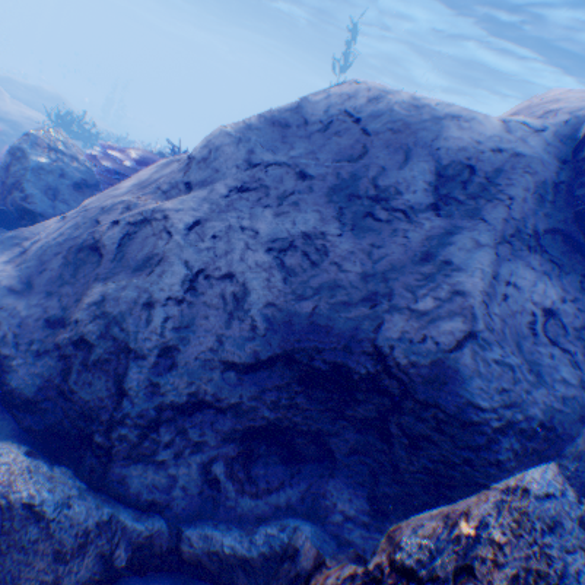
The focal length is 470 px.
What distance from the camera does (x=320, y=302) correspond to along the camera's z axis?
4121 mm

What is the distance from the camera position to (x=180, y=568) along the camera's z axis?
384 centimetres

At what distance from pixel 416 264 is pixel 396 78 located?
3625 centimetres

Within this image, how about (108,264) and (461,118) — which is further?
(461,118)

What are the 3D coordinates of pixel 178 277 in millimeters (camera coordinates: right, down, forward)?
(-1005, -141, 3999)

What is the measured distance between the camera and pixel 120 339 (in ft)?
12.8

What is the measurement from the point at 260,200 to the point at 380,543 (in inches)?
116

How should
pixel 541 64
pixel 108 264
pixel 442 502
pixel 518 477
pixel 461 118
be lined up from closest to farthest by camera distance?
pixel 518 477 < pixel 442 502 < pixel 108 264 < pixel 461 118 < pixel 541 64

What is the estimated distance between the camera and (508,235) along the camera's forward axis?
4.42 metres

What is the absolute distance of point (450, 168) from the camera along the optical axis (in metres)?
4.60

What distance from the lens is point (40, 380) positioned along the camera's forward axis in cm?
410

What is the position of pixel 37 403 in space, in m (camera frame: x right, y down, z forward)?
(-2.34, 1.00, 4.17)

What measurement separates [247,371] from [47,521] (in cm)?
181

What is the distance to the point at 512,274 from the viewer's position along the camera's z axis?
4326 millimetres

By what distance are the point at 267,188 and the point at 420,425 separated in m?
2.49

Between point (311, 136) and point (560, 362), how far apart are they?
308 cm

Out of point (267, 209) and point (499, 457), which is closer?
point (499, 457)

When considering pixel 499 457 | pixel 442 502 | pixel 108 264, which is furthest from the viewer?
pixel 108 264

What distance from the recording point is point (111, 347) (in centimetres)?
389

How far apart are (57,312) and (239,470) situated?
2.26m

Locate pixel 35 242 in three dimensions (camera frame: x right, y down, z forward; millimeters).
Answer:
(-2993, -578, 5080)

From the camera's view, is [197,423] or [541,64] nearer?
[197,423]

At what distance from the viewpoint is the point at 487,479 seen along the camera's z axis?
3.75 meters
